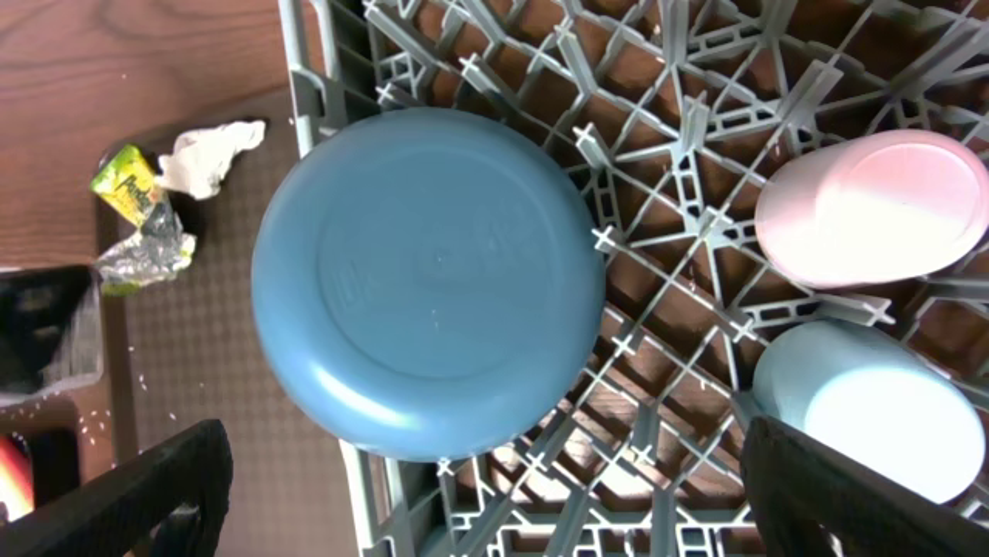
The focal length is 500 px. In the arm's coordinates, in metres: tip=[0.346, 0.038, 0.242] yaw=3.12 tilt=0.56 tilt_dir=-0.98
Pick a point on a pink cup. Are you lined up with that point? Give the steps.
Pink cup: at (873, 208)
Where the gripper would land: (616, 339)
Offset right in the image ≈ 0.108 m
Offset up in the image ≈ 0.064 m
Image right, in the arm's axes = (cos(yaw), sin(yaw)) = (cos(3.12), sin(3.12)) = (-1.000, 0.022)
Image up, in the arm's axes = (-sin(yaw), cos(yaw)) = (-0.022, -1.000)
Move = offset right × image right + offset up × image up = 0.108 × (-1.000, 0.022) + 0.064 × (-0.022, -1.000) = (-0.109, -0.062) m
New position = tip + move = (0.346, 0.038) + (-0.109, -0.062) = (0.237, -0.024) m
Distance to move = √((-0.109)² + (-0.062)²) = 0.125 m
Lined up (within 0.02 m)? 0.125 ≥ 0.02, so no
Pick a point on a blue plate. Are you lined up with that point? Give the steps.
Blue plate: at (427, 273)
Where the gripper would land: (616, 339)
Offset right in the image ≈ -0.081 m
Offset up in the image ≈ 0.038 m
Image right, in the arm's axes = (cos(yaw), sin(yaw)) = (cos(3.12), sin(3.12)) = (-1.000, 0.022)
Image up, in the arm's axes = (-sin(yaw), cos(yaw)) = (-0.022, -1.000)
Move = offset right × image right + offset up × image up = -0.081 × (-1.000, 0.022) + 0.038 × (-0.022, -1.000) = (0.080, -0.040) m
New position = tip + move = (0.346, 0.038) + (0.080, -0.040) = (0.426, -0.002) m
Distance to move = √(0.080² + (-0.040)²) = 0.089 m
Lined up (within 0.02 m)? 0.089 ≥ 0.02, so no
